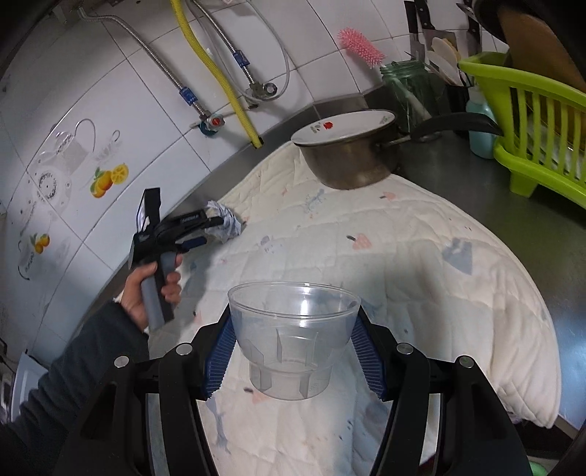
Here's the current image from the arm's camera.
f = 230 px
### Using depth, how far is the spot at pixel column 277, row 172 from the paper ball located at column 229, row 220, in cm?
15.4

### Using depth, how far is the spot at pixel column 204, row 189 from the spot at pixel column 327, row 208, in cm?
26.1

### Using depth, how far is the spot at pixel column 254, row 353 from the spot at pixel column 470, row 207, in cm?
29.7

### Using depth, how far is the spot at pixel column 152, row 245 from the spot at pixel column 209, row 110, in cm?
30.3

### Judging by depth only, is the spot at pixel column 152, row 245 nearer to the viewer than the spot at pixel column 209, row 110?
Yes

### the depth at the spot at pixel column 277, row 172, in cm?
47.9

